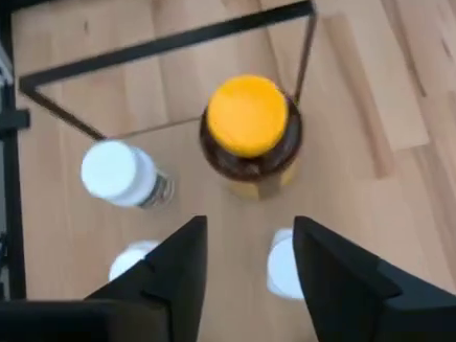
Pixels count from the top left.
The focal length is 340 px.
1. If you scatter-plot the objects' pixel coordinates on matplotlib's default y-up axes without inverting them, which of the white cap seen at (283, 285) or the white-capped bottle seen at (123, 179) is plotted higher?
the white cap
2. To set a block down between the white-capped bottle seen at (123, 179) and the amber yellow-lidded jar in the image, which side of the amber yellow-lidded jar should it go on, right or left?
left
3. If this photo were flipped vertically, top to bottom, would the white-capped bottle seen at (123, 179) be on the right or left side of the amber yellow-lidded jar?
left
